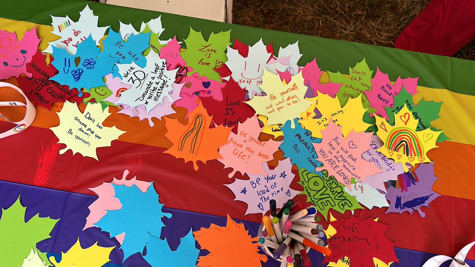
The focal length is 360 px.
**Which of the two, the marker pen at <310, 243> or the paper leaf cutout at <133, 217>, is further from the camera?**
paper leaf cutout

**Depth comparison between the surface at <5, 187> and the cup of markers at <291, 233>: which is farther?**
surface at <5, 187>

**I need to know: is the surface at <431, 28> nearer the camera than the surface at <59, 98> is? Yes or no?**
no

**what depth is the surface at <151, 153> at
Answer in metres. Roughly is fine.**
0.80

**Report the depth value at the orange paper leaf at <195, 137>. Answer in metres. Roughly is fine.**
0.80

